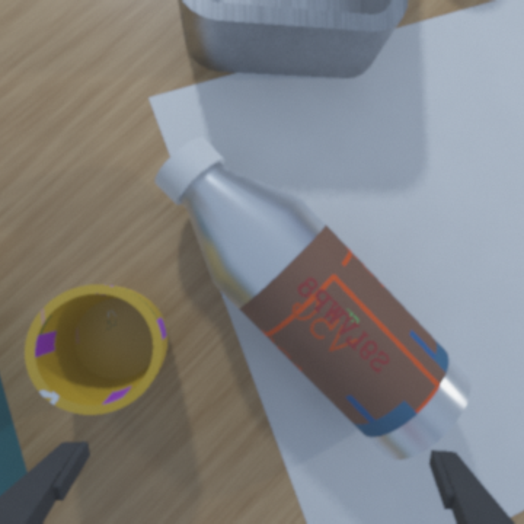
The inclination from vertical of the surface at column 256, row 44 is 0 degrees.
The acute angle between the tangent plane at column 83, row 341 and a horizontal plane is 0 degrees.
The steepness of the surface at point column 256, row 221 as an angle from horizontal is 25 degrees.
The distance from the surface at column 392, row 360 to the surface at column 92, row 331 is 14.0 cm.
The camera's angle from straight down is 5 degrees.
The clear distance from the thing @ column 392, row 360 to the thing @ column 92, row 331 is 2.7 cm.
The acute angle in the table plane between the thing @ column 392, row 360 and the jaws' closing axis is 44 degrees.
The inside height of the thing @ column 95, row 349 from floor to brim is 3.8 cm.
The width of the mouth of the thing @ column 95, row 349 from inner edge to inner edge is 4.4 cm.
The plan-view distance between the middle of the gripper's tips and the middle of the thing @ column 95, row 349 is 6.8 cm.
